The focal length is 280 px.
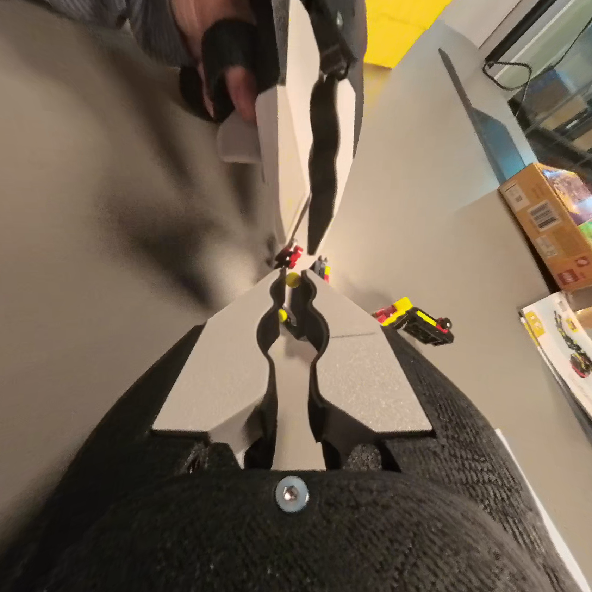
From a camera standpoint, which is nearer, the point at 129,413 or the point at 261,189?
the point at 129,413

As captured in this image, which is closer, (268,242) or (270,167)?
(270,167)

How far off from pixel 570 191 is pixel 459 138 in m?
0.153

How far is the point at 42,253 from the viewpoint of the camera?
0.132 meters

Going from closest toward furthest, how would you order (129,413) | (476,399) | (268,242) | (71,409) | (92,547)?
1. (92,547)
2. (129,413)
3. (71,409)
4. (268,242)
5. (476,399)

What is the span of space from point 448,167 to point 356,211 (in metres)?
0.191

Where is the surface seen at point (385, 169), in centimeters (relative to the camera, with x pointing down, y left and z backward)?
(-12.7, -9.0, -28.7)

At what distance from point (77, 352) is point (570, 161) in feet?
16.157

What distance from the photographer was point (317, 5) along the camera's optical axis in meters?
0.133

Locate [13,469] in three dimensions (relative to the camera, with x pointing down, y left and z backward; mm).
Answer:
(63, 103, -102)

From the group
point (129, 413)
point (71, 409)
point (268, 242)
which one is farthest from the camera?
point (268, 242)

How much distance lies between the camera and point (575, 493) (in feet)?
0.746

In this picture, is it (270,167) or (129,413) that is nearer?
(129,413)

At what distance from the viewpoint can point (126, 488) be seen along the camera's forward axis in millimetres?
54

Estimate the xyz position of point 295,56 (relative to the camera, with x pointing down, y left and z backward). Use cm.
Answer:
(-10.1, 0.0, -12.0)

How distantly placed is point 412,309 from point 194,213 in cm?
15.0

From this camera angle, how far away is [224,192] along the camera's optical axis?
19.0 centimetres

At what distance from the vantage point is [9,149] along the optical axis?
14.3 cm

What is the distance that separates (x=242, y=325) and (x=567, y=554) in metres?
0.264

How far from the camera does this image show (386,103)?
34.0 centimetres

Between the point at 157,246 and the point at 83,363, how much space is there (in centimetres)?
6.8

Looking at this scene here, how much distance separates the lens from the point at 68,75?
17.2 cm

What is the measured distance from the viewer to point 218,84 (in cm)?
13.8
